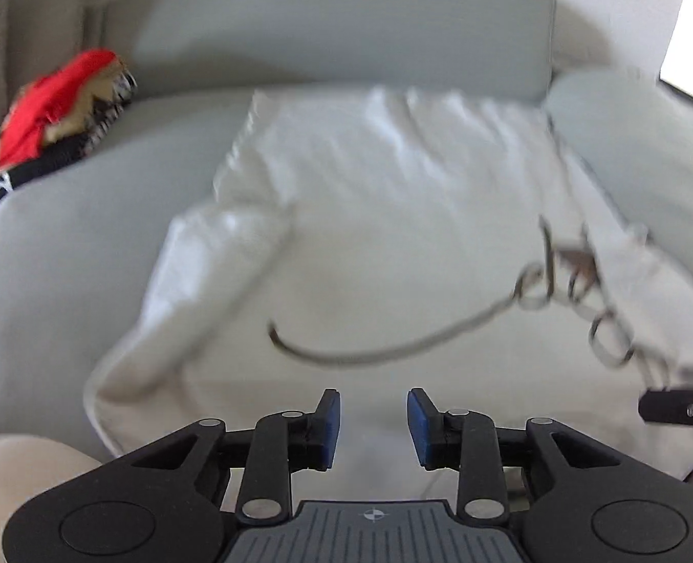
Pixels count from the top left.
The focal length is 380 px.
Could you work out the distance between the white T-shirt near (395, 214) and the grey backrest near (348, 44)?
0.416 metres
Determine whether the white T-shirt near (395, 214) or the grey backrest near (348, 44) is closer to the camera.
the white T-shirt
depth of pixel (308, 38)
0.532 metres
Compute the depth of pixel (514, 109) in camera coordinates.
0.508 metres
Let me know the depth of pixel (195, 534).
0.048 metres
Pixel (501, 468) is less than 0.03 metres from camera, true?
no
